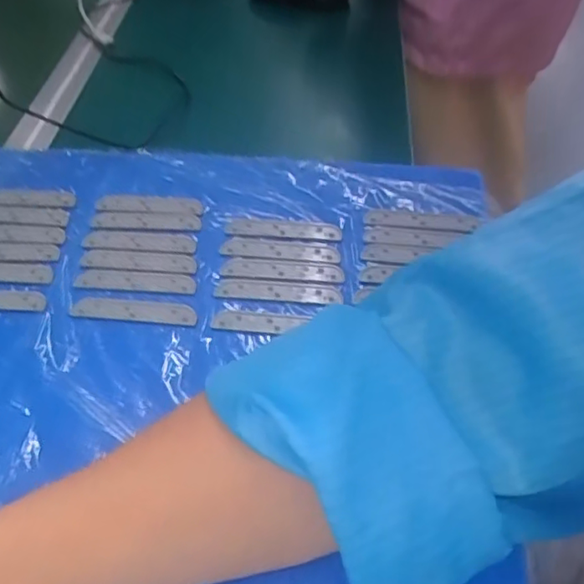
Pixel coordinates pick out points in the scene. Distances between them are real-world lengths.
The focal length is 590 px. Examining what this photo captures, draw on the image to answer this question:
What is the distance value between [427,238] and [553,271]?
6.59 inches

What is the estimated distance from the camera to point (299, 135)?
1.01 meters

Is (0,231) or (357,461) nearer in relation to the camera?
(357,461)

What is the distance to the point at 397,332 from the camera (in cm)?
24.0

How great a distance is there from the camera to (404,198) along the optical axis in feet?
1.36

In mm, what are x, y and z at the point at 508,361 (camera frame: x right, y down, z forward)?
(82, 26, 225)

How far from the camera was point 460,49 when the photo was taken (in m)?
0.64

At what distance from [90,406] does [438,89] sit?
584 millimetres

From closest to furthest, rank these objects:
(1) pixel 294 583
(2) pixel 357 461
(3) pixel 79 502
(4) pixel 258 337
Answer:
1. (2) pixel 357 461
2. (3) pixel 79 502
3. (1) pixel 294 583
4. (4) pixel 258 337

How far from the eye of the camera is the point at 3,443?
0.31m

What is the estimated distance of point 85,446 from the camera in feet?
1.00

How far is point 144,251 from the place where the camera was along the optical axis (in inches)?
15.66

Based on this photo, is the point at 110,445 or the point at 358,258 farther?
the point at 358,258

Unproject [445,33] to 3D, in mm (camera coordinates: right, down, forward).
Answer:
(148, -249, 573)

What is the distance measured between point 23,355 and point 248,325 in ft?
0.43

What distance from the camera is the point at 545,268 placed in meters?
0.22

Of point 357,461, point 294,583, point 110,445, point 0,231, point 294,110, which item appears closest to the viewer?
point 357,461

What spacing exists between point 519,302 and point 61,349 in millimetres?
254

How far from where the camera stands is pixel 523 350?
0.727ft

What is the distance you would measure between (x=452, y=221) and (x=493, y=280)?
0.575 ft

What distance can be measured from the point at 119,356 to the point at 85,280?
6.6cm

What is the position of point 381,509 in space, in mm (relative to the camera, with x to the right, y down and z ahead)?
(31, 75, 204)

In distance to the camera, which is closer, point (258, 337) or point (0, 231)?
point (258, 337)
